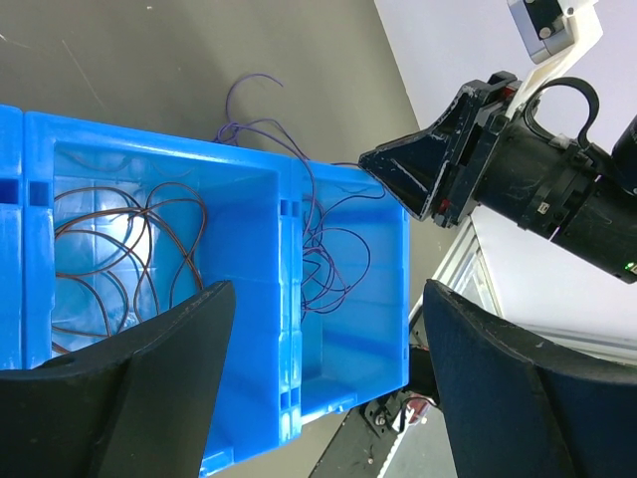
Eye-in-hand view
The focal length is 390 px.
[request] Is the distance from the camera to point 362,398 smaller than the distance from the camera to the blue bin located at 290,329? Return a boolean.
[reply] False
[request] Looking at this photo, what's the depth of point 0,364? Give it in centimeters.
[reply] Roughly 16.0 cm
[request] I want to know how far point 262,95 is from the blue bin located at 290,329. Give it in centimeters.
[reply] Roughly 24.4 cm
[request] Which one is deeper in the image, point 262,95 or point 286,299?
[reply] Point 262,95
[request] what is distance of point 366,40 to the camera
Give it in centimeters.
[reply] Roughly 51.0 cm
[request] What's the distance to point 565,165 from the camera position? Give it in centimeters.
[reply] Roughly 22.9 cm
